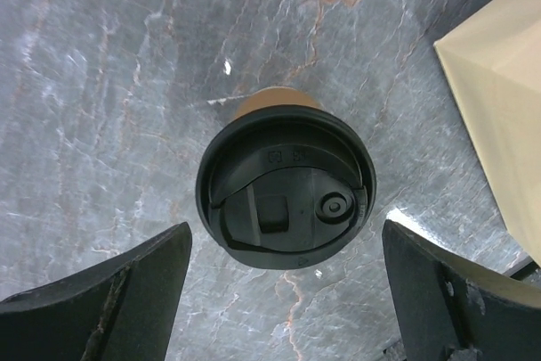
Estimate the straight-line distance from the gripper tips to the paper bag at (x=504, y=59).
5.0 inches
